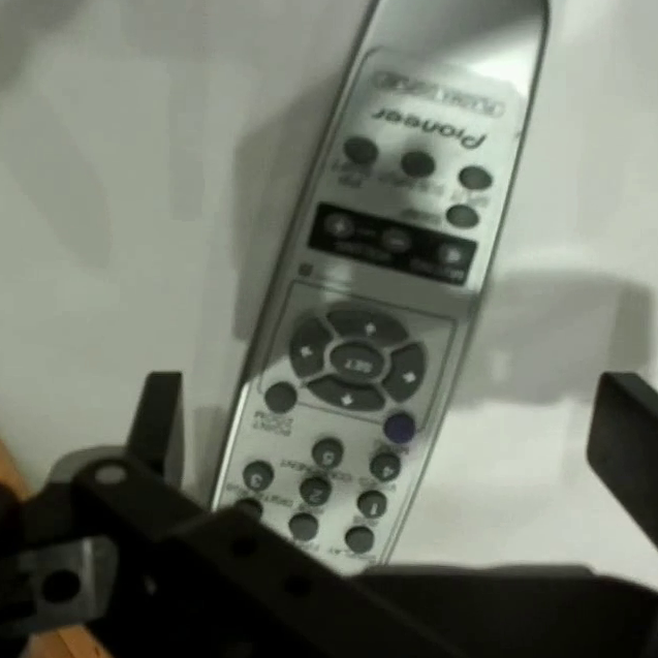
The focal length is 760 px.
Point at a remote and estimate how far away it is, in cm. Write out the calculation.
Location: (379, 257)
Edge pixels: (294, 218), (484, 277)
Size in the image = sqrt((484 - 294)^2 + (277 - 218)^2) = 199 px
True size ≈ 4.7 cm
Depth = focal length * true size / size in the image = 760 * 4.7 / 199 = 17.9 cm
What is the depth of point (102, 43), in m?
0.182
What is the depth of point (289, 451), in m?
0.194
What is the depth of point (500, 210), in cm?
17.8
